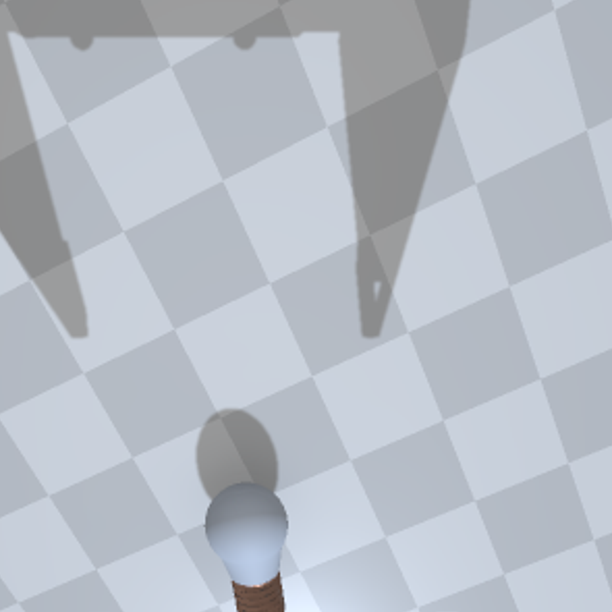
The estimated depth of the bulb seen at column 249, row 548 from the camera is 0.149 m.
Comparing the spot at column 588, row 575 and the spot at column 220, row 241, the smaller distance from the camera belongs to the spot at column 220, row 241.
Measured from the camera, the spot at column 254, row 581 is 0.155 m away.
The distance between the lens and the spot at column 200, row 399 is 0.164 m.
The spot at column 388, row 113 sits 0.158 m from the camera.
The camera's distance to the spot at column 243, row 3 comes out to 0.150 m.
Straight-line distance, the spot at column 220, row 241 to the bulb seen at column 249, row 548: 0.077 m.
